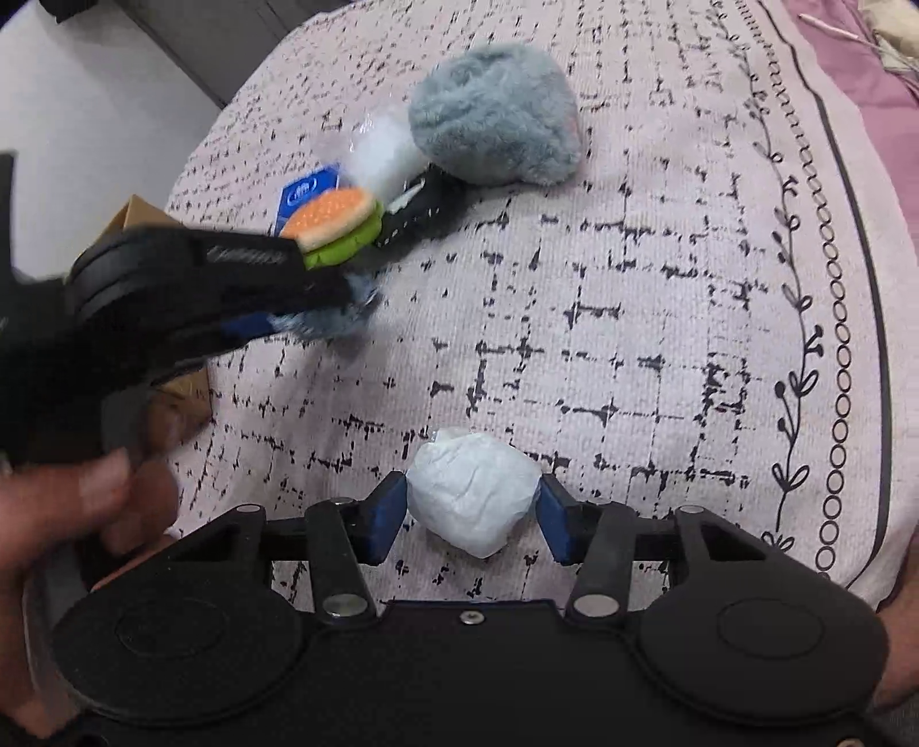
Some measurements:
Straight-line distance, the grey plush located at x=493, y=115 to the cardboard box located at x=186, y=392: 24.9 centimeters.
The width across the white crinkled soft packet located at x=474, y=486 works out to 4.0 centimeters.
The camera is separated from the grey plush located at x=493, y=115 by 16.0 centimeters.
